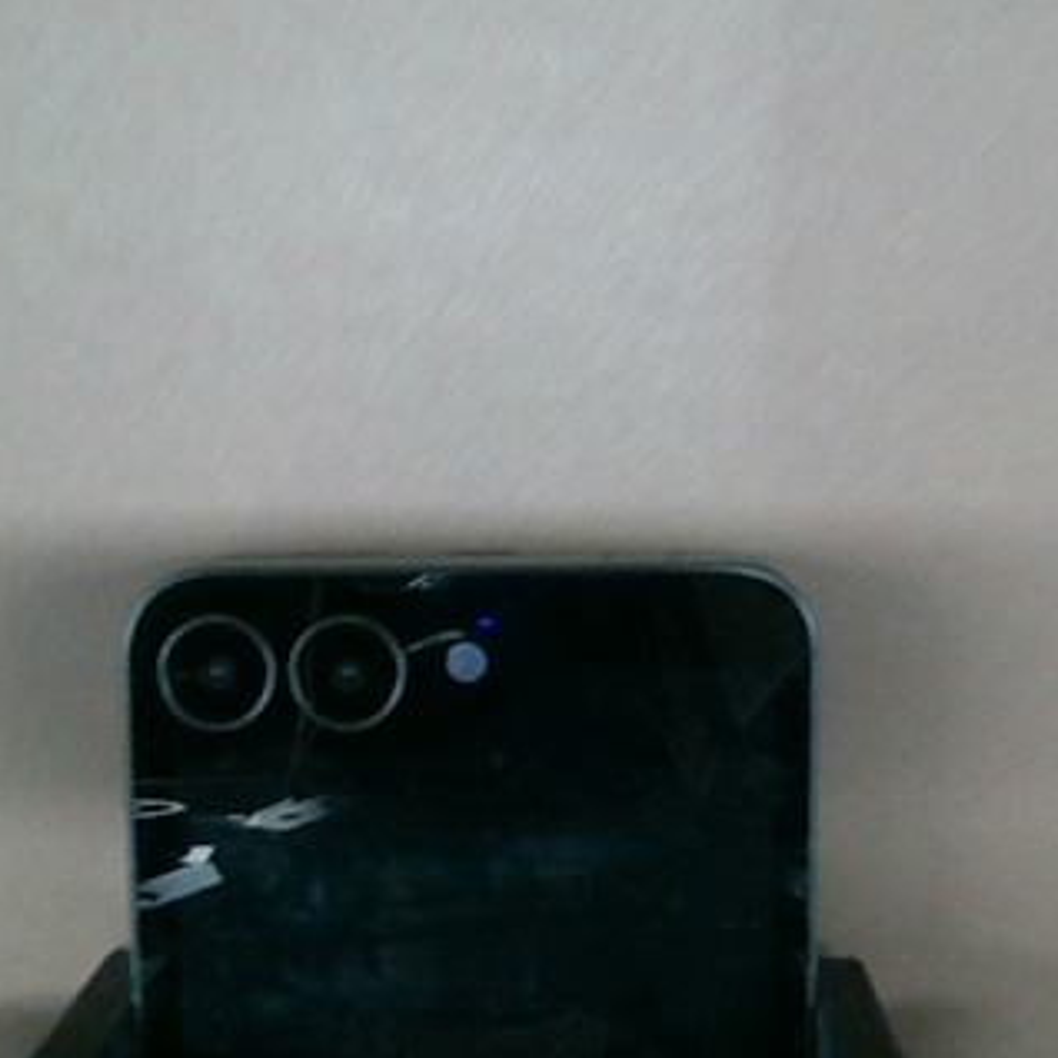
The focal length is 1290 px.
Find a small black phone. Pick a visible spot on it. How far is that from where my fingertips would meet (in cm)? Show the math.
Where the fingertips would meet: pixel (485, 1004), depth ≈ 16.4 cm
Small black phone: pixel (477, 810), depth ≈ 12.8 cm
Ahead = object depth − fingertip depth = 12.8 − 16.4 = -3.6 cm
Right of the fingertips ≈ 0.2 cm
Down from the fingertips ≈ -3.3 cm
Straight-line distance = √(ahead² + right² + down²) = √((-3.6)² + 0.2² + (-3.3)²) = 4.9 cm
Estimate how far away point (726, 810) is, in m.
0.13
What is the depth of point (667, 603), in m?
0.13
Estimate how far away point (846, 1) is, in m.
0.14
